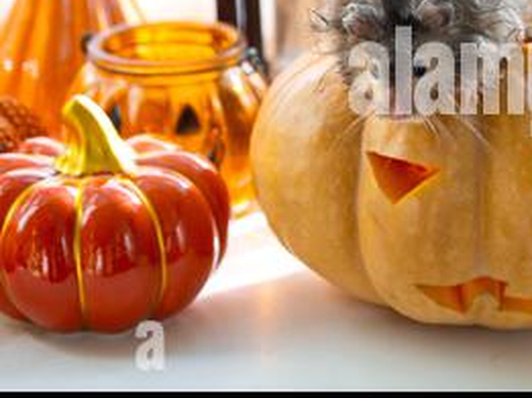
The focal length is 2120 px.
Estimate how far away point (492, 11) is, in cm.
89.6
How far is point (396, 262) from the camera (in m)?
0.942
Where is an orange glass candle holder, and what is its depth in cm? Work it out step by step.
Pixel: (180, 90)
Opposite edges: (96, 35), (247, 135)
Apparent span = √((247 − 96)² + (135 − 35)²) = 181 px
True span ≈ 9.3 cm
Depth = focal length × true span ÷ apparent span = 2120 × 9.3 ÷ 181 = 108.9 cm
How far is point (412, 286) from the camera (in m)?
0.949
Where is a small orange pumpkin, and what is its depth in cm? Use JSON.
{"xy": [500, 186], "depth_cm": 93.0}
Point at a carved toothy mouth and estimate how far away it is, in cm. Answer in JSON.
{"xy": [500, 294], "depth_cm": 95.9}
